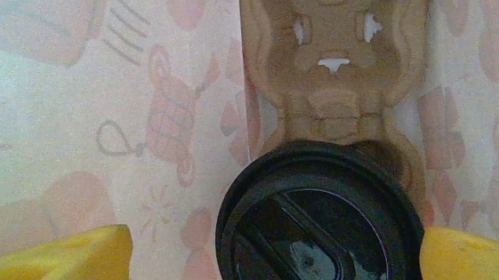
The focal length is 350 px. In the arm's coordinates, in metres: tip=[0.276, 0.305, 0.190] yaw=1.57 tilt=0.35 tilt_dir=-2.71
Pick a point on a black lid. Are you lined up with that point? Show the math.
Black lid: at (319, 233)
Spot straight below the gripper: (291, 198)
Gap right in the image ≈ 0.010 m
Gap up in the image ≈ -0.012 m
Image right, in the arm's axes = (cos(yaw), sin(yaw)) = (cos(1.57), sin(1.57)) = (0.001, 1.000)
Image up, in the arm's axes = (-sin(yaw), cos(yaw)) = (-1.000, 0.001)
Move = gap right × image right + gap up × image up = 0.010 × (0.001, 1.000) + (-0.012) × (-1.000, 0.001) = (0.012, 0.010) m
Goal = tip + move = (0.276, 0.305) + (0.012, 0.010) = (0.288, 0.315) m
Length of the move = √(0.012² + 0.010²) = 0.016 m
Lined up (within 0.02 m)? 0.016 < 0.02, so yes
